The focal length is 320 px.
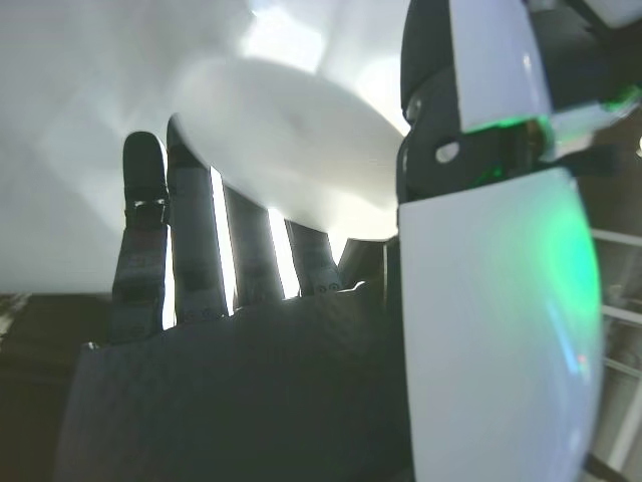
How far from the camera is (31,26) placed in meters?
0.266

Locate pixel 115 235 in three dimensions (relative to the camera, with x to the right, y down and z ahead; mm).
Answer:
(-237, -16, 355)

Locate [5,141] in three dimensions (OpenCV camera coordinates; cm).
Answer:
(-29.5, -10.0, 27.9)

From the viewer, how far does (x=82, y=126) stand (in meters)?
0.309

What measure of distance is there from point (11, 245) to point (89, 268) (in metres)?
0.072

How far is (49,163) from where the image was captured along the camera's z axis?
303 millimetres

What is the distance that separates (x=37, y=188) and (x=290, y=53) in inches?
14.09

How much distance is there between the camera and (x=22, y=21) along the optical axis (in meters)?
0.262

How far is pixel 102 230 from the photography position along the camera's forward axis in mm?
346

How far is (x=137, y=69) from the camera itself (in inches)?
12.89

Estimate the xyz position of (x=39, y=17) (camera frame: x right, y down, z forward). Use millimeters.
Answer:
(-255, -208, 268)

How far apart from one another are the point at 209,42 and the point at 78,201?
235 millimetres

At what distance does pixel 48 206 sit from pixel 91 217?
39 millimetres

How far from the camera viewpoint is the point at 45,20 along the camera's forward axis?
271 millimetres

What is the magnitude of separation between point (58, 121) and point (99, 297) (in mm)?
198

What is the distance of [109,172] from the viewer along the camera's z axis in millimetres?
334

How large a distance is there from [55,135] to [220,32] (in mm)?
219

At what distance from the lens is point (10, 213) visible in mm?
296
